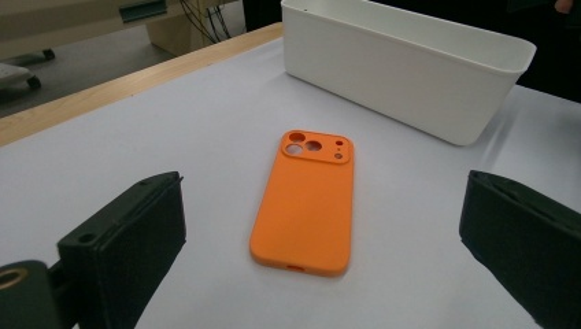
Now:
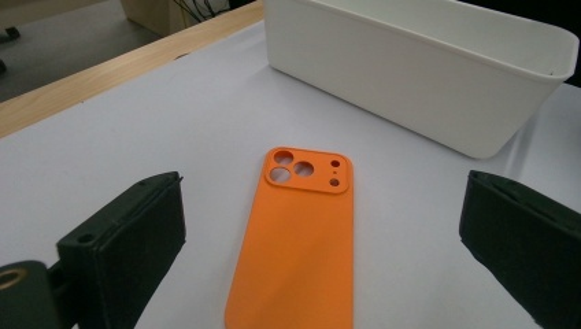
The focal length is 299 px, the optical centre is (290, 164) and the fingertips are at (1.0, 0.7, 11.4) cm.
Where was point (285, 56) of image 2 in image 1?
[300, 63]
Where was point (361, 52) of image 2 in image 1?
[363, 57]
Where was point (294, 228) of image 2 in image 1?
[305, 186]
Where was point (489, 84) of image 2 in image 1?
[463, 79]
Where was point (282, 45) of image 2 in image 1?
[298, 54]
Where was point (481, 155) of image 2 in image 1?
[463, 142]
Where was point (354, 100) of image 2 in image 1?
[357, 99]
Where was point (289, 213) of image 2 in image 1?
[301, 176]
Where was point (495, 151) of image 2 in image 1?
[474, 139]
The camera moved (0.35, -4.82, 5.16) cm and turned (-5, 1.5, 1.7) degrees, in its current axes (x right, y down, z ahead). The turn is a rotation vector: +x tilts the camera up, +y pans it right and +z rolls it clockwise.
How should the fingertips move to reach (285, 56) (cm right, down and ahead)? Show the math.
In image 1: (300, 63)
Lens distortion: small
Without the rotation = (300, 63) rotated by (5, -1.5, -1.7) degrees = (289, 33)
Parallax in y = 33 - 56 = -23 px
Pixels from centre = 33 - 164 = -131 px
Depth = (focal length * move down - pixels from centre * move ahead) / parallax = (299 * (-4.82) - (-131) * 5.16) / (-23) = (-1441.18 - (-675.96)) / (-23) = -765.22 / (-23) = 33.3 cm
Right of the camera = (x - centre x) * depth / focal length = (285 - 290) * 33.3 / 299 = -0.6 cm
Down from the camera = (y - centre y) * depth / focal length = (56 - 164) * 33.3 / 299 = -12.0 cm
Offset = (right, down, depth) - fingertips = (-0.6, -12.0, 33.3) - (1.0, 0.7, 11.4) = (-1.6, -12.7, 21.9) cm
Is that point where the fingertips would close? no
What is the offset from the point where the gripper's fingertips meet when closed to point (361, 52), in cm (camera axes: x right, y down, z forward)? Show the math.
In image 1: (363, 57)
Lens distortion: small
Without the rotation = (363, 57) rotated by (5, -1.5, -1.7) degrees = (354, 25)
Parallax in y = 25 - 52 = -27 px
Pixels from centre = 25 - 164 = -139 px
Depth = (focal length * move down - pixels from centre * move ahead) / parallax = (299 * (-4.82) - (-139) * 5.16) / (-27) = (-1441.18 - (-717.24)) / (-27) = -723.94 / (-27) = 26.8 cm
Right of the camera = (x - centre x) * depth / focal length = (361 - 290) * 26.8 / 299 = 6.4 cm
Down from the camera = (y - centre y) * depth / focal length = (52 - 164) * 26.8 / 299 = -10.0 cm
Offset = (right, down, depth) - fingertips = (6.4, -10.0, 26.8) - (1.0, 0.7, 11.4) = (5.4, -10.7, 15.4) cm
Is that point where the fingertips would close? no
